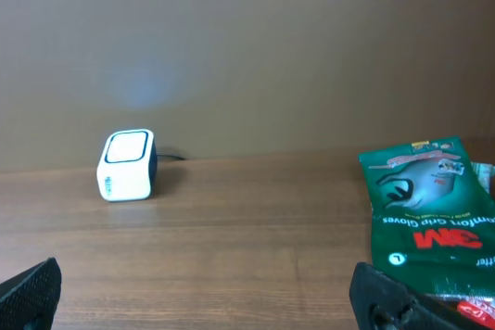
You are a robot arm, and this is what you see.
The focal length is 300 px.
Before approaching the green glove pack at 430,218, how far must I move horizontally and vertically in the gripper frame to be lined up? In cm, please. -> right: 27, then down: 14
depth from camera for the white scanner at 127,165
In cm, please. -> 50
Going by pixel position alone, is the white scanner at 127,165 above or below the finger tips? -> above
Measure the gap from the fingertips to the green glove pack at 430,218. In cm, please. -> 38
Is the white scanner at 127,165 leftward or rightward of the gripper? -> left
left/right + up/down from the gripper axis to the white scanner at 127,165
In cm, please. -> left: 13, then down: 14
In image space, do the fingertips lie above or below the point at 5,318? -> above
